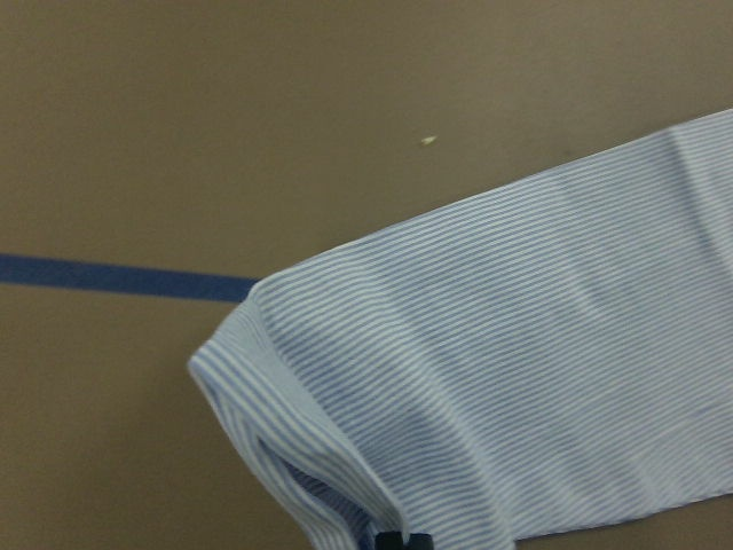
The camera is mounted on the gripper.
The scene depth at pixel (590, 178) is 24.9 cm.
Pixel (406, 240) has a depth from the camera of 22.9 cm.
The distance from the camera to pixel (223, 379) comes out to 19.0 cm.
Measured from the camera, pixel (108, 296) is 21.6 cm away.
Relative to the camera, pixel (276, 50) sits at a depth of 24.5 cm.
Pixel (179, 26) has a depth from the camera of 24.3 cm.
In camera coordinates, pixel (266, 228) has a depth of 22.8 cm.
The estimated distance from pixel (223, 379) to pixel (276, 50) is 15.1 cm.
